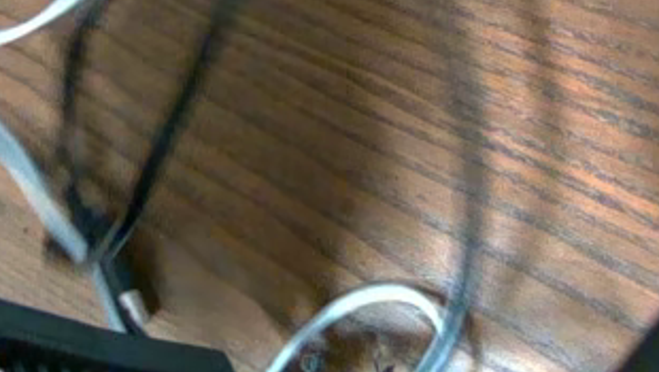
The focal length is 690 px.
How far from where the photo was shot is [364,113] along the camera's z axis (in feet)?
0.667

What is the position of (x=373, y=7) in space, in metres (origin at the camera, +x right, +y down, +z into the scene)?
(0.013, -0.052, 0.202)

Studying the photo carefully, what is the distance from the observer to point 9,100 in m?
0.256

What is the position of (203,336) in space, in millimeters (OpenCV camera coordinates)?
(-41, 49, 224)

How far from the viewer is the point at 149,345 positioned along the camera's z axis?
167 mm

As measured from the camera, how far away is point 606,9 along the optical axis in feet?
0.584

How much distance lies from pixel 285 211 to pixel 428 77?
0.059 m

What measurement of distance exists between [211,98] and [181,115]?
0.012 meters

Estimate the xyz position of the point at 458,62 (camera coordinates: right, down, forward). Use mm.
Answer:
(36, -34, 193)

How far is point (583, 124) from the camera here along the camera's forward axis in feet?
0.591

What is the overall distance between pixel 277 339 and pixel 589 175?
104mm

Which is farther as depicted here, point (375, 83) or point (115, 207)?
point (115, 207)

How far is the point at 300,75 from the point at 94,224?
9.2 cm

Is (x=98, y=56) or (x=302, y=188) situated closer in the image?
(x=302, y=188)

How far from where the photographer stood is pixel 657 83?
17.3 centimetres

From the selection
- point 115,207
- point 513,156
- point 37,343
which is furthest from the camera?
point 115,207

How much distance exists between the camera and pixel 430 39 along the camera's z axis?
0.196m

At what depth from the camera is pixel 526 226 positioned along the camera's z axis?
18.5 centimetres

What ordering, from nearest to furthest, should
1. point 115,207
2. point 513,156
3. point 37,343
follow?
point 37,343, point 513,156, point 115,207

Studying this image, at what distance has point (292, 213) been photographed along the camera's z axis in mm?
212

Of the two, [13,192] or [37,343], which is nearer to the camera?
[37,343]

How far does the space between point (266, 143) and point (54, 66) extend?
0.090m
